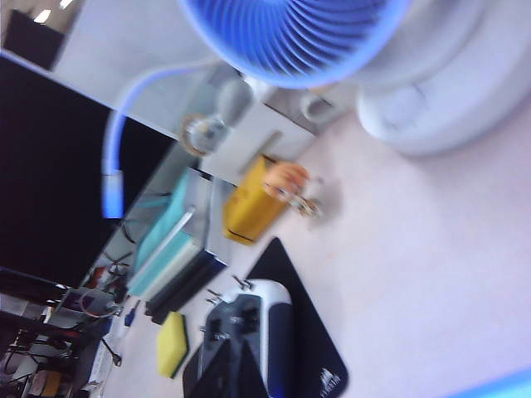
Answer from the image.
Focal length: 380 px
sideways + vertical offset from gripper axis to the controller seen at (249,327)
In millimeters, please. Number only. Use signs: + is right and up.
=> [-21, -288]
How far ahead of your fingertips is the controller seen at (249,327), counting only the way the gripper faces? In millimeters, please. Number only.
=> 242
